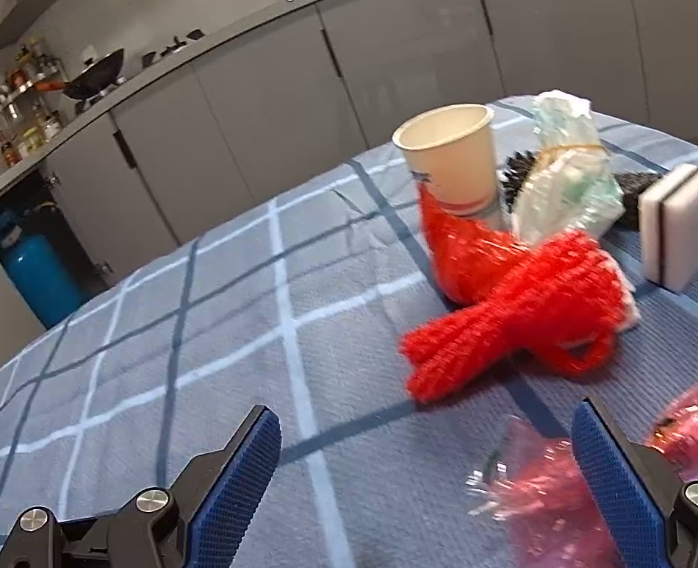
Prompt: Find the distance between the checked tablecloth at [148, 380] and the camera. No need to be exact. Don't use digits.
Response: Thirteen inches.

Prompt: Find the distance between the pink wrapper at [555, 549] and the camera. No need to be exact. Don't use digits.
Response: Five inches.

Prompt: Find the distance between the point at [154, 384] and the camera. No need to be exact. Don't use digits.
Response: Thirteen inches.

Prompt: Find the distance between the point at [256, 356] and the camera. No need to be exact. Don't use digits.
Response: Twelve inches.

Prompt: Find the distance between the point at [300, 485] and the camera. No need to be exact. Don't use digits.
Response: Eight inches.

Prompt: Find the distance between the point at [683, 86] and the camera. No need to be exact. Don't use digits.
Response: Thirty-eight inches.

